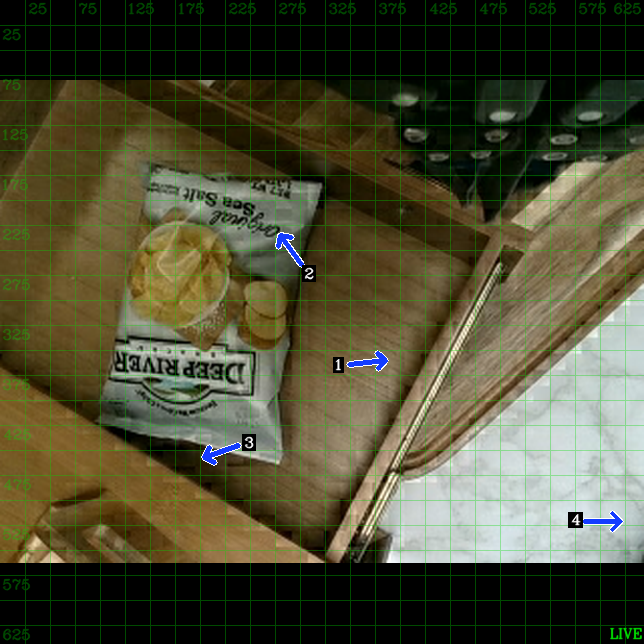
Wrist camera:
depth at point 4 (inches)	15.7
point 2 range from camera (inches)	15.3
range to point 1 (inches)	15.9
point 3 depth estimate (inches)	16.2
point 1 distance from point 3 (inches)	5.3
